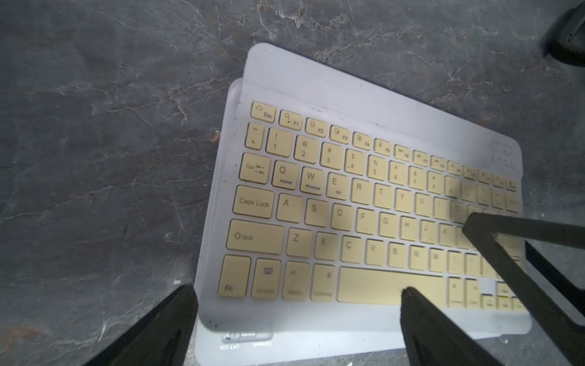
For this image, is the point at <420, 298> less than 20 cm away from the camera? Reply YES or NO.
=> YES
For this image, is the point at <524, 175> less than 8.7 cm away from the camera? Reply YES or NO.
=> NO
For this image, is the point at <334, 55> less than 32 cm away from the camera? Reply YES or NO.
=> YES
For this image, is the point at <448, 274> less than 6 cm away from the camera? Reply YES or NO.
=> NO
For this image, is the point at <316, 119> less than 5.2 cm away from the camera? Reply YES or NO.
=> NO
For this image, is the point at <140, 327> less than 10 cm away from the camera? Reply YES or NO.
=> YES
